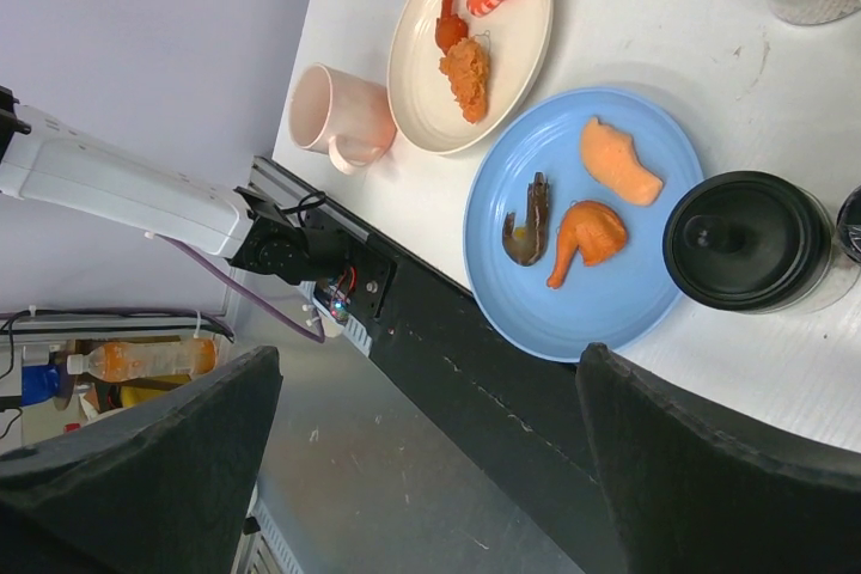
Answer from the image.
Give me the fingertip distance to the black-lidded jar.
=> Around 15.5 centimetres, I'd say.
